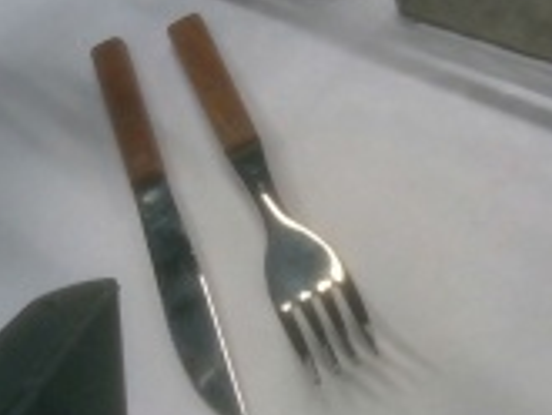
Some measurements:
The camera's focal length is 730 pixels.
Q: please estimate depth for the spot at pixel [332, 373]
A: 197 millimetres
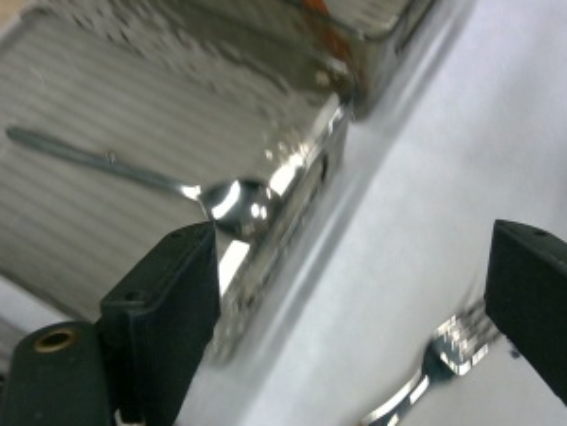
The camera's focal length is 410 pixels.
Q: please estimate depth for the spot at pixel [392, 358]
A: 220 millimetres
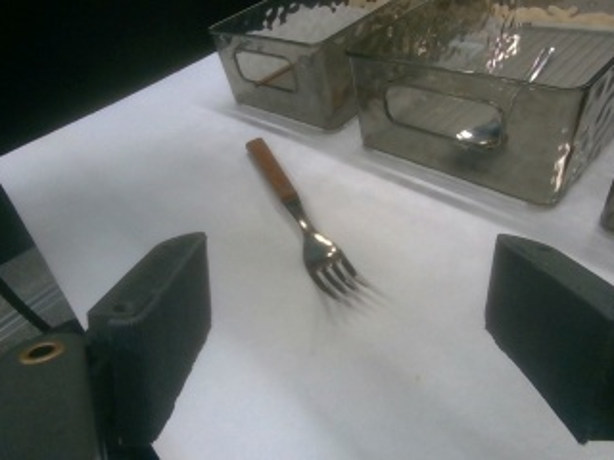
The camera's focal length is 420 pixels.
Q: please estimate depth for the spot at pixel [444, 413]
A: 175 millimetres
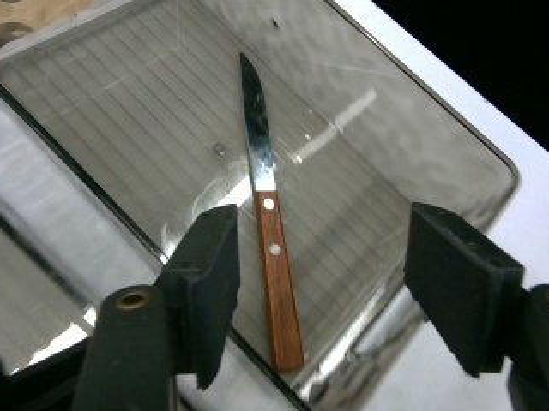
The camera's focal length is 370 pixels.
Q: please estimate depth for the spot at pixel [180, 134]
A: 235 millimetres
